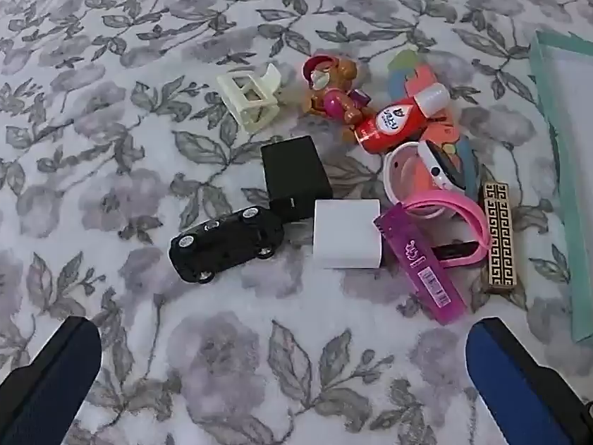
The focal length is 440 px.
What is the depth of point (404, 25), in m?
0.406
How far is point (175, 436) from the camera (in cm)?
22.6
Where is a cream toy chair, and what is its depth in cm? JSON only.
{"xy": [251, 96], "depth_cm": 34.0}
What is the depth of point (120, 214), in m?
0.319
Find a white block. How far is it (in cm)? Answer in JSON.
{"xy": [349, 244], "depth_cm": 25.8}
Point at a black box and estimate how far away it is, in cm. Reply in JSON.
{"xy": [296, 174], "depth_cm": 28.8}
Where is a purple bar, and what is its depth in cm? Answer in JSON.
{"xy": [420, 269], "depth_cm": 24.5}
